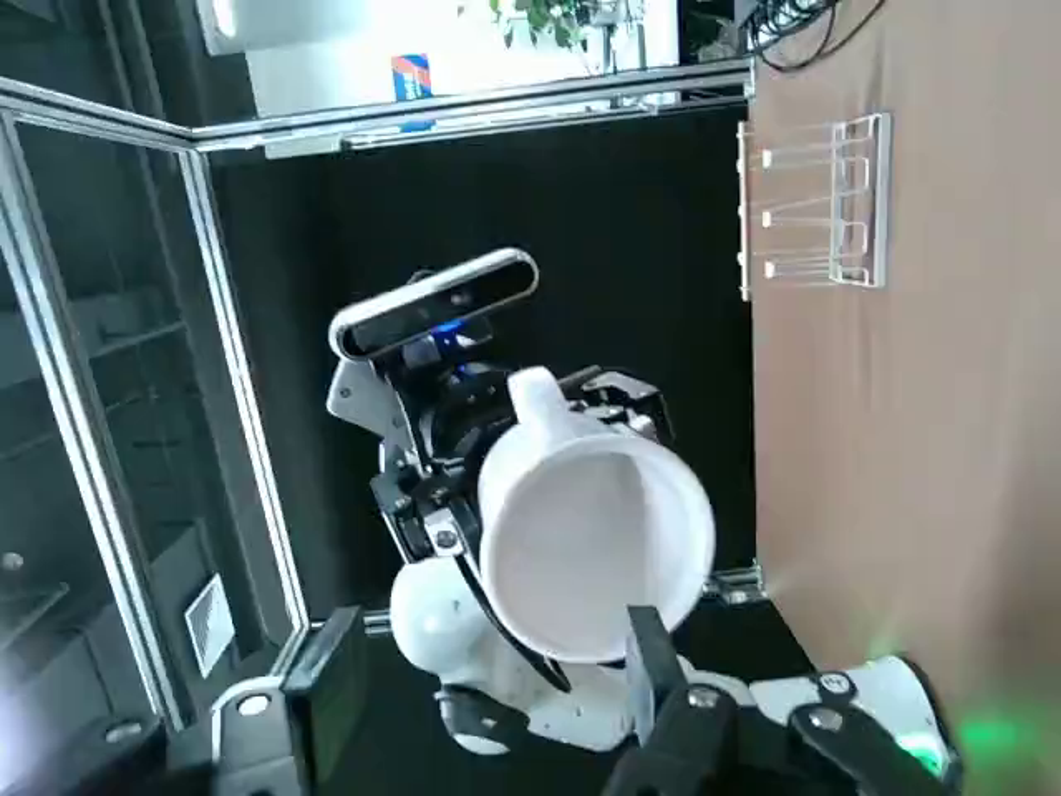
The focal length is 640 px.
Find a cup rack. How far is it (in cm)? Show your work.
Position in the image: (814, 199)
Opposite edges: (819, 125), (819, 284)
Span in pixels = 284 - 125 = 159 px
Physical span ≈ 25.2 cm
Distance from the camera = focal length * physical span / span in pixels = 640 * 25.2 / 159 = 101.4 cm
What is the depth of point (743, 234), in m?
1.25
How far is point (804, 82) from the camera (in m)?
1.05
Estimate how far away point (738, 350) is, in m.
1.43
